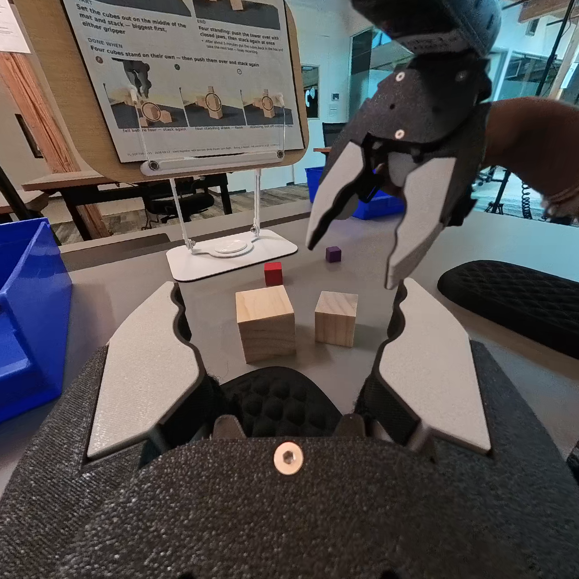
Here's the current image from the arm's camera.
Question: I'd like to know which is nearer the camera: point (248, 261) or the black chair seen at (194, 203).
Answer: point (248, 261)

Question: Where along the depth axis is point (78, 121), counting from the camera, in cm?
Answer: 28.8 cm

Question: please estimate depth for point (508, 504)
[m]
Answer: 0.046 m

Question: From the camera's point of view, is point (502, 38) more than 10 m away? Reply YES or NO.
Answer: NO

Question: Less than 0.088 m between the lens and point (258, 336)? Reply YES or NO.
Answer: NO

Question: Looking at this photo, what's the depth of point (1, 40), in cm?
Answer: 146.3 cm

